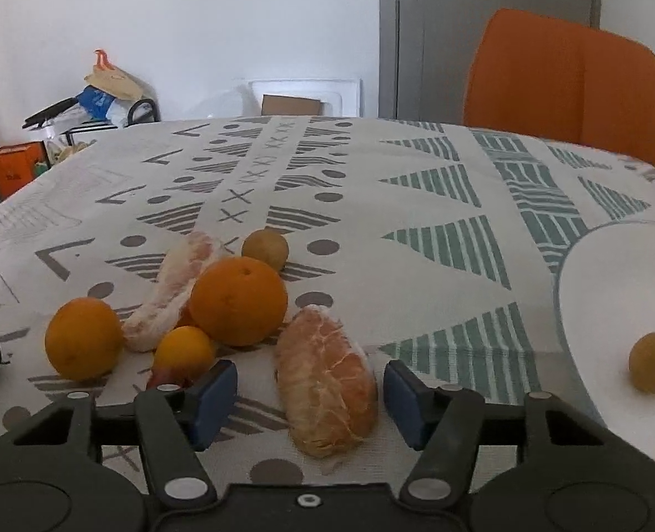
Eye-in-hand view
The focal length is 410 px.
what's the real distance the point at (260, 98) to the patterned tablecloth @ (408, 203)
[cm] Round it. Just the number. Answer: 153
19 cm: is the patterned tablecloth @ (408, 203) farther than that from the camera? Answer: yes
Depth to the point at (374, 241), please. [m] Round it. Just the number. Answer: 0.25
